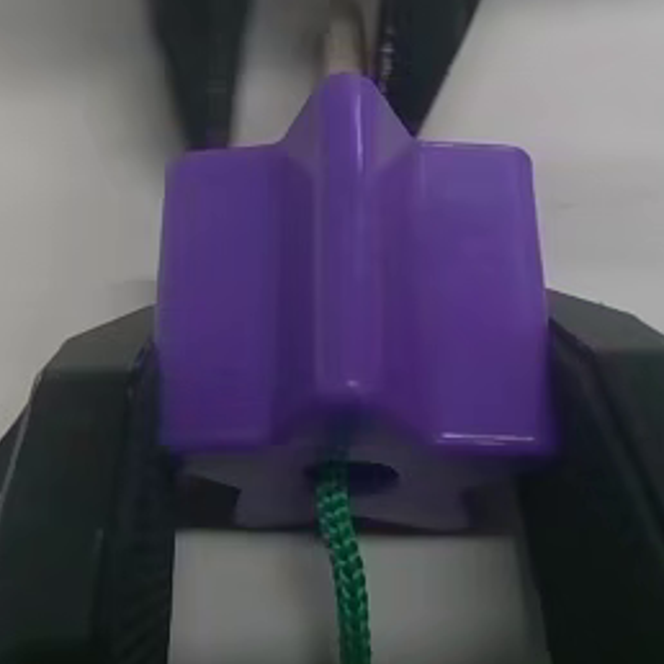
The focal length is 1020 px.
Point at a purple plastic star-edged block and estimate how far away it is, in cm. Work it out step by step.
Location: (353, 276)
Edges: (340, 75), (359, 512)
Size in the image = √((359 − 340)² + (512 − 75)²) = 437 px
True size ≈ 3.6 cm
Distance from the camera = focal length × true size / size in the image = 1020 × 3.6 / 437 = 8.4 cm
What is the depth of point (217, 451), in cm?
7.8
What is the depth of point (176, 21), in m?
0.111
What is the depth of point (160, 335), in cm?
8.2
